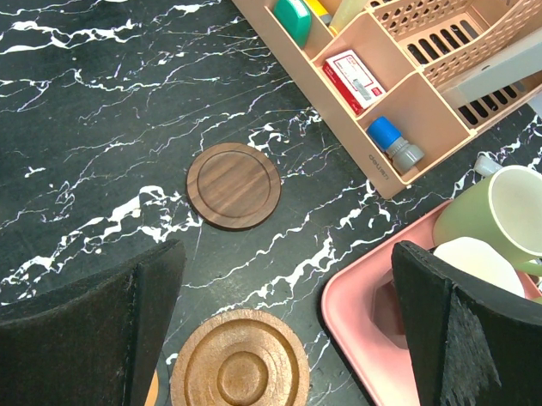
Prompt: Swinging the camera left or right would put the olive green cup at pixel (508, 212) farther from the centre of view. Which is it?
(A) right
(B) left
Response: B

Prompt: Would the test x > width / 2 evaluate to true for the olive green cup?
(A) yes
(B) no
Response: A

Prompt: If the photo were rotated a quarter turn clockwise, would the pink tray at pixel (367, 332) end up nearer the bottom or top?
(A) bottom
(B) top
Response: A

